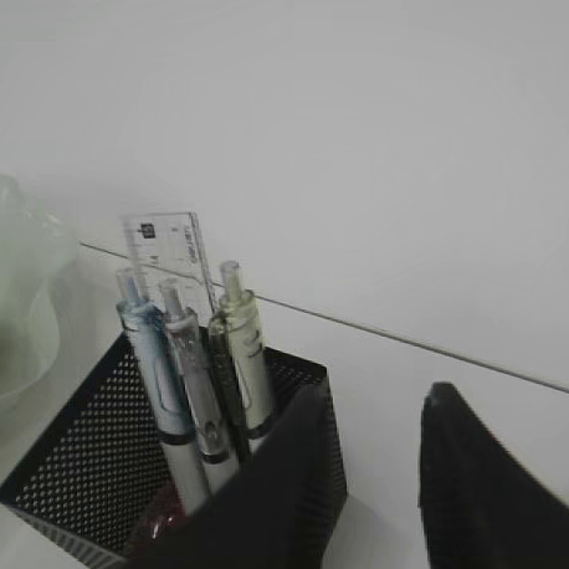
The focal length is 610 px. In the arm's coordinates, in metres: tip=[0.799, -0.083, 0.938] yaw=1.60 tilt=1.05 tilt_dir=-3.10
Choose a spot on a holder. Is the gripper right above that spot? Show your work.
Holder: at (312, 416)
Where the gripper would land: (373, 567)
Error right in the picture ≈ -0.009 m
Error up in the picture ≈ -0.012 m (measured parallel to the ground, though from here the point appears above the landing spot)
Picture right, in the arm's axes = (cos(yaw), sin(yaw)) = (cos(1.60), sin(1.60)) = (-0.029, 1.000)
Picture up, in the arm's axes = (-sin(yaw), cos(yaw)) = (-1.000, -0.029)
Move = error right · picture right + error up · picture up = -0.009 · (-0.029, 1.000) + (-0.012) · (-1.000, -0.029) = (0.012, -0.009) m
Target = tip + move = (0.799, -0.083) + (0.012, -0.009) = (0.811, -0.092) m
Length of the move = √(0.012² + (-0.009)²) = 0.015 m
Lined up (within 0.02 m)? 0.015 < 0.02, so yes
